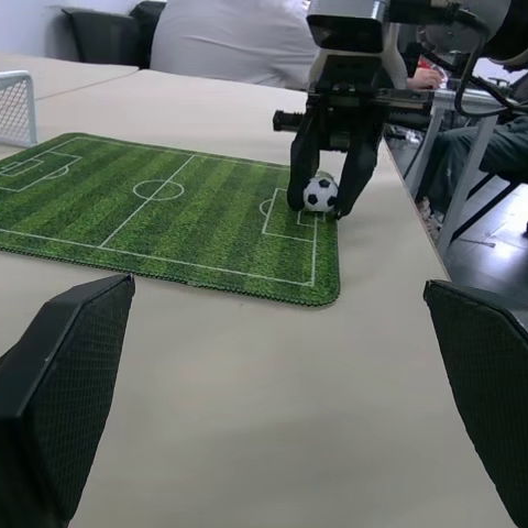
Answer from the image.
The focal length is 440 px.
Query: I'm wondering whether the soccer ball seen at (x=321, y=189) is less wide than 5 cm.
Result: Yes.
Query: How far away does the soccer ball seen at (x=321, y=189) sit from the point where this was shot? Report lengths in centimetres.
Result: 27.7 cm.
